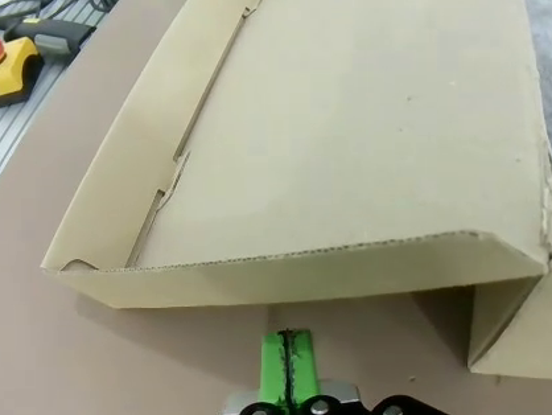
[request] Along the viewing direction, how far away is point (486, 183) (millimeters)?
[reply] about 114mm
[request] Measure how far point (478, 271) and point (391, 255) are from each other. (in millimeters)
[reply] about 20mm
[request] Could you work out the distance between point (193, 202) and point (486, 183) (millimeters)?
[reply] about 160mm
